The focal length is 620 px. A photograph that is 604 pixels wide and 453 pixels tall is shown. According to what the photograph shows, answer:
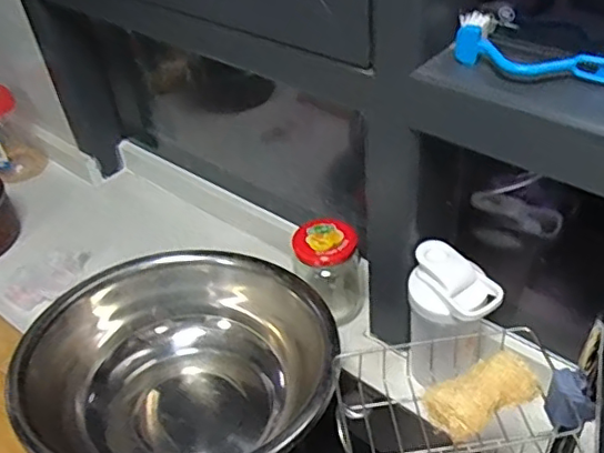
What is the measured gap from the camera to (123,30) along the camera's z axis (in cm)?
104.2

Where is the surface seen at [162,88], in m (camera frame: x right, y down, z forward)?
(-0.284, -0.280, 1.320)

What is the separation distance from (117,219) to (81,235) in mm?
64

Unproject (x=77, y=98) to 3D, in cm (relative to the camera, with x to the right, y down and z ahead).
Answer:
(-37.4, -21.1, 108.3)

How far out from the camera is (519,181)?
0.864 metres

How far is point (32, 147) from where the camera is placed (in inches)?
46.04

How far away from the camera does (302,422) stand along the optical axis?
0.598m

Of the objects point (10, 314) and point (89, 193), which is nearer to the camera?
point (10, 314)

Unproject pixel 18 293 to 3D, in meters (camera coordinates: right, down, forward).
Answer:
(-0.401, 0.098, 0.900)

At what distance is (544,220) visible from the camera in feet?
2.331

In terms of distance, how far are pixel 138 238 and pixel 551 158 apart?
718 millimetres

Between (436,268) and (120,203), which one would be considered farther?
(120,203)

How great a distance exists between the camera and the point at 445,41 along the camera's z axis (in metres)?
0.561

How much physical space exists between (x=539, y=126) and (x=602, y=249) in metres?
0.365

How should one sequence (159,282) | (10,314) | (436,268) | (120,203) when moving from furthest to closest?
(120,203)
(10,314)
(159,282)
(436,268)

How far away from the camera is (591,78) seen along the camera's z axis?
1.637 ft

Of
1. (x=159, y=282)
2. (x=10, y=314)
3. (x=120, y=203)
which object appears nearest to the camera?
(x=159, y=282)

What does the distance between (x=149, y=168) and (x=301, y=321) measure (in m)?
0.540

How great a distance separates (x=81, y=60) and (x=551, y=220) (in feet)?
2.543

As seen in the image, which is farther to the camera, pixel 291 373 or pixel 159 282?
pixel 159 282

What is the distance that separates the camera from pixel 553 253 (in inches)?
34.41

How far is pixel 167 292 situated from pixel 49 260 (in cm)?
22.7

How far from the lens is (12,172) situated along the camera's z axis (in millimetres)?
1163
